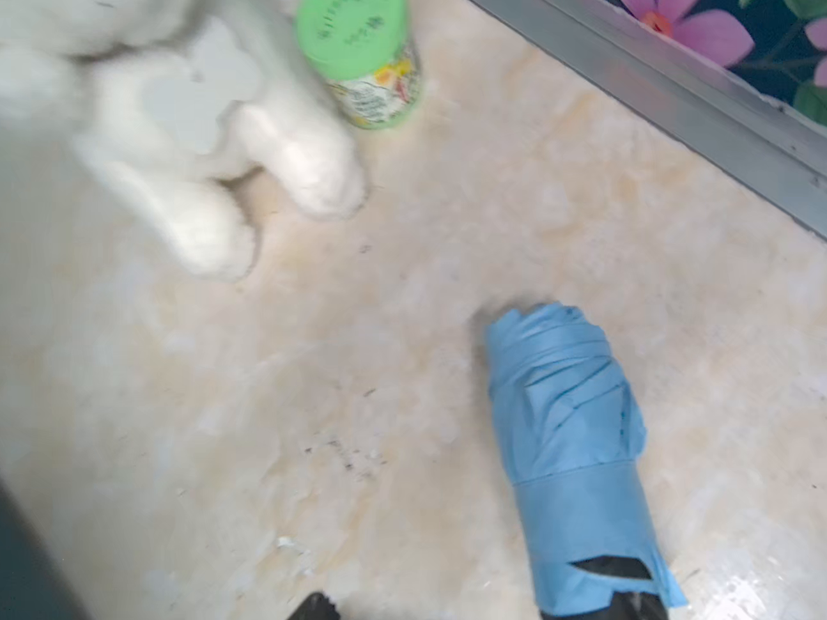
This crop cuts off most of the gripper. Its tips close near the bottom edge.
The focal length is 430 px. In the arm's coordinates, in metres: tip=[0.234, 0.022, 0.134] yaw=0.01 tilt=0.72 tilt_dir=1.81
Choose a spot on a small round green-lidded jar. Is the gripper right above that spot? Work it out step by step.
Small round green-lidded jar: pixel (354, 37)
Going straight down, the gripper lands at: (508, 541)
Gap right in the image ≈ -0.078 m
Gap up in the image ≈ 0.260 m
Image right, in the arm's axes = (cos(yaw), sin(yaw)) = (cos(0.01), sin(0.01)) = (1.000, 0.010)
Image up, in the arm's axes = (-sin(yaw), cos(yaw)) = (-0.010, 1.000)
Move = gap right × image right + gap up × image up = -0.078 × (1.000, 0.010) + 0.260 × (-0.010, 1.000) = (-0.081, 0.259) m
Goal = tip + move = (0.234, 0.022) + (-0.081, 0.259) = (0.153, 0.281) m
Distance to move = √((-0.081)² + 0.259²) = 0.271 m
Lined up (within 0.02 m)? 0.271 ≥ 0.02, so no
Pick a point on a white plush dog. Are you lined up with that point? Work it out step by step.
White plush dog: pixel (144, 97)
Going straight down, the gripper lands at: (508, 541)
Gap right in the image ≈ -0.154 m
Gap up in the image ≈ 0.187 m
Image right, in the arm's axes = (cos(yaw), sin(yaw)) = (cos(0.01), sin(0.01)) = (1.000, 0.010)
Image up, in the arm's axes = (-sin(yaw), cos(yaw)) = (-0.010, 1.000)
Move = gap right × image right + gap up × image up = -0.154 × (1.000, 0.010) + 0.187 × (-0.010, 1.000) = (-0.156, 0.185) m
Goal = tip + move = (0.234, 0.022) + (-0.156, 0.185) = (0.078, 0.207) m
Distance to move = √((-0.156)² + 0.185²) = 0.242 m
Lined up (within 0.02 m)? 0.242 ≥ 0.02, so no
